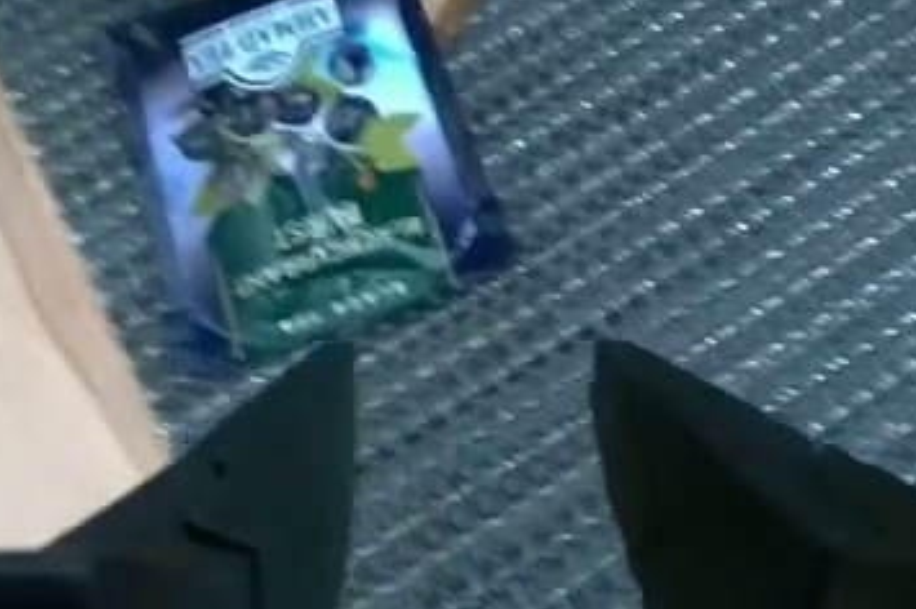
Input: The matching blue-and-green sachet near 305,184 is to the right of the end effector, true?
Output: no
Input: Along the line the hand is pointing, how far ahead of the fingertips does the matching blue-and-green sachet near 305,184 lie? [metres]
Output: 0.060 metres
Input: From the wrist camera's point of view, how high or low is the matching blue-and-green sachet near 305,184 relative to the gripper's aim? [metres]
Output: 0.006 metres up
